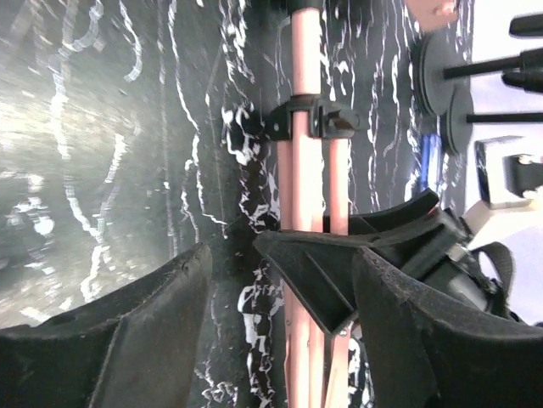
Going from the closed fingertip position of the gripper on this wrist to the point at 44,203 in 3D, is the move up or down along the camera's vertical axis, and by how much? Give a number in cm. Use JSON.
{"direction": "up", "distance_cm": 1.9}

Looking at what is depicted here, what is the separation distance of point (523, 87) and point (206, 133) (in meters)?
0.485

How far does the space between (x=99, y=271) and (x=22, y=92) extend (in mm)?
95

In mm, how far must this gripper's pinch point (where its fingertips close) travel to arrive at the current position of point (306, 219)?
93

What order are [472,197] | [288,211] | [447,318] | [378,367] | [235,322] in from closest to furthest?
[447,318]
[378,367]
[288,211]
[235,322]
[472,197]

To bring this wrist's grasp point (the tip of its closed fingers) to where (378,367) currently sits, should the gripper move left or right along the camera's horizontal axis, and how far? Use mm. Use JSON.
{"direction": "right", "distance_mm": 29}

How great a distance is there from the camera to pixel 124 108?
206 mm

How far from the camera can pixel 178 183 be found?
233 mm

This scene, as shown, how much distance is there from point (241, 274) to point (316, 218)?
7.5 cm

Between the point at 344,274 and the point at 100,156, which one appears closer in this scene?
the point at 100,156

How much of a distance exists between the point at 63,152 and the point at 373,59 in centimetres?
32.1

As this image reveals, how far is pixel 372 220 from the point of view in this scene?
26.9 cm

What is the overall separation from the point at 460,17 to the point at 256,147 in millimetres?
494

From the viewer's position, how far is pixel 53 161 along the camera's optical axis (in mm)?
183

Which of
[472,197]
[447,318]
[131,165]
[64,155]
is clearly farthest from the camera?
[472,197]

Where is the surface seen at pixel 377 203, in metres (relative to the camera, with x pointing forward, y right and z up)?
(0.416, 0.121, 0.000)

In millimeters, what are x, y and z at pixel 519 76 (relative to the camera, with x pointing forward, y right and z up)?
(498, 349, 178)

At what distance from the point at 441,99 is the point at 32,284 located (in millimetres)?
503

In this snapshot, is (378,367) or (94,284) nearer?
(378,367)

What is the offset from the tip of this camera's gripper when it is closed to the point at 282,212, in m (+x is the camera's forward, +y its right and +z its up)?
(0.112, 0.005, 0.013)

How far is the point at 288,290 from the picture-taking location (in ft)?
0.809

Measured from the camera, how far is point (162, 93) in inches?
8.69

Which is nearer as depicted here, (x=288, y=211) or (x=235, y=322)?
(x=288, y=211)

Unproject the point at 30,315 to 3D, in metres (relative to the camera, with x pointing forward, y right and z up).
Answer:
(0.180, -0.117, -0.054)

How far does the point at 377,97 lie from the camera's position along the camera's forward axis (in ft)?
1.313

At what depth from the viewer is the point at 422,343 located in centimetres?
7.6

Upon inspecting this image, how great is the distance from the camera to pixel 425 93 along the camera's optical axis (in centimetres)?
46.0
